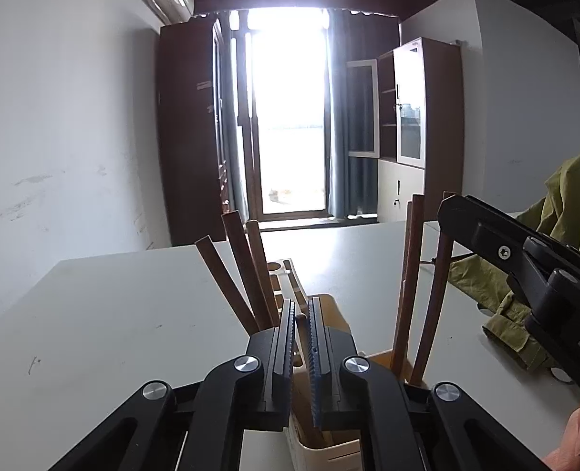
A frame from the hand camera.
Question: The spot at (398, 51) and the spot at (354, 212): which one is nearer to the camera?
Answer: the spot at (398, 51)

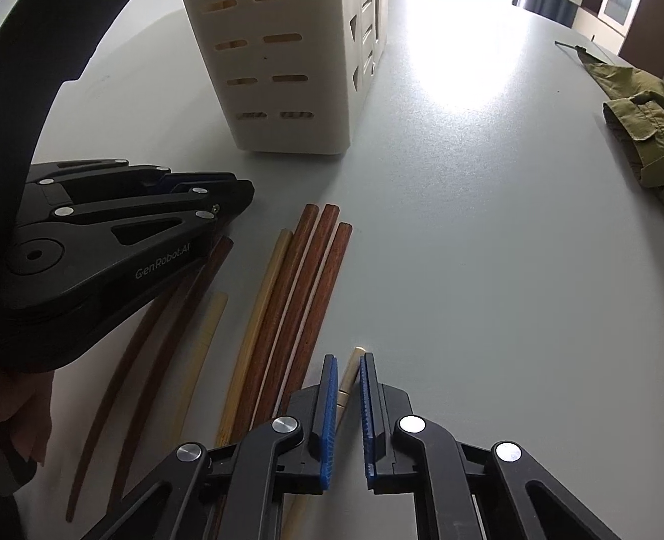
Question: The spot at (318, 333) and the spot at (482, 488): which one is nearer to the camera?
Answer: the spot at (482, 488)

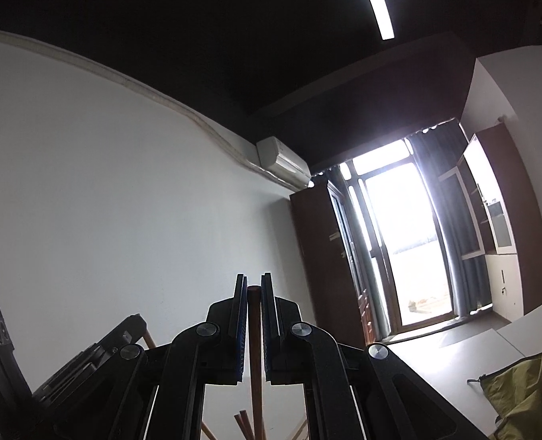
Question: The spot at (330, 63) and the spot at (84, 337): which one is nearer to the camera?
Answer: the spot at (84, 337)

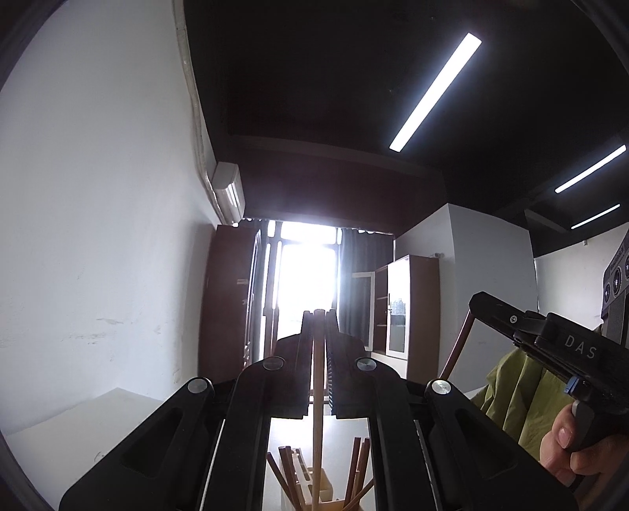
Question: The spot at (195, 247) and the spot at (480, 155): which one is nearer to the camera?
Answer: the spot at (195, 247)

